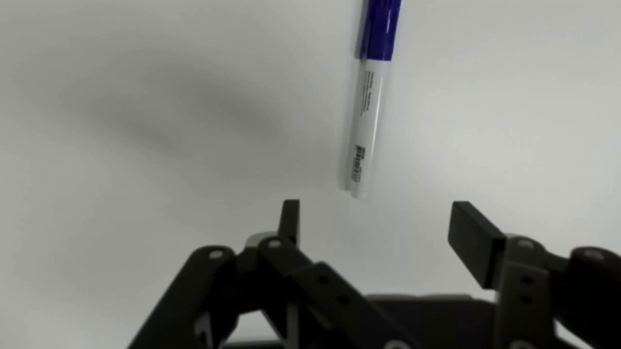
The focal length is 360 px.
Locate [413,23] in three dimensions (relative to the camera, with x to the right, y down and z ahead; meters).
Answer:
(0.063, -0.096, 0.224)

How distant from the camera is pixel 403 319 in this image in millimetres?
88

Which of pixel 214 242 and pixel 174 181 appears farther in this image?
pixel 214 242

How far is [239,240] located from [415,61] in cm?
17.1

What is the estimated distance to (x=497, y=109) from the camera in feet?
0.868

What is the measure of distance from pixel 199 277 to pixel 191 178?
135 millimetres

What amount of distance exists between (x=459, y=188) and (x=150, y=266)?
0.238 metres

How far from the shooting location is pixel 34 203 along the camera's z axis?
208 mm

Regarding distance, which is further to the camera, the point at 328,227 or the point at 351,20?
the point at 328,227

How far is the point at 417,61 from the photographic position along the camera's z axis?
234 millimetres

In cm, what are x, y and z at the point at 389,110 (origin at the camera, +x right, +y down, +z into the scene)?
(5.3, -4.5, 24.3)

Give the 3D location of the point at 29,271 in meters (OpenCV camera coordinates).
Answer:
(-0.177, 0.060, 0.223)

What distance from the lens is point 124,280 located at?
24.2 centimetres

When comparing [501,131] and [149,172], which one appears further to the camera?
[501,131]

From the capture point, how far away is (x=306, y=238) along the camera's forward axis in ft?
0.874

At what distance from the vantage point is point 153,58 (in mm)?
195

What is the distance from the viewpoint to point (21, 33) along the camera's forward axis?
17.6 centimetres

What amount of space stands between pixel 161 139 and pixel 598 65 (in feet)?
1.055

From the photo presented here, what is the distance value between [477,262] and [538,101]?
7.62 inches

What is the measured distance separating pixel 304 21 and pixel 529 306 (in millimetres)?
181

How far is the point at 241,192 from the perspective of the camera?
23.9 cm
